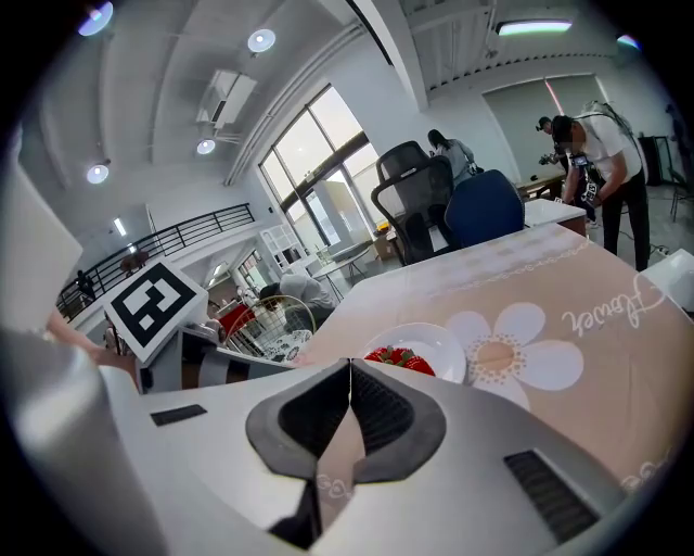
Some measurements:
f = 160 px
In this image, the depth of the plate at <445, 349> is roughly 184 mm.
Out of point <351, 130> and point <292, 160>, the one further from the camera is point <292, 160>.
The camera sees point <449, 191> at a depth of 832 mm.
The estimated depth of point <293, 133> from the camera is 3547 mm.
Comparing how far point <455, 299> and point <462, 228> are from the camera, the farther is point <462, 228>.
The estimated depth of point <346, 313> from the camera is 418 mm.
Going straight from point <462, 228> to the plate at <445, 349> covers 880 mm.
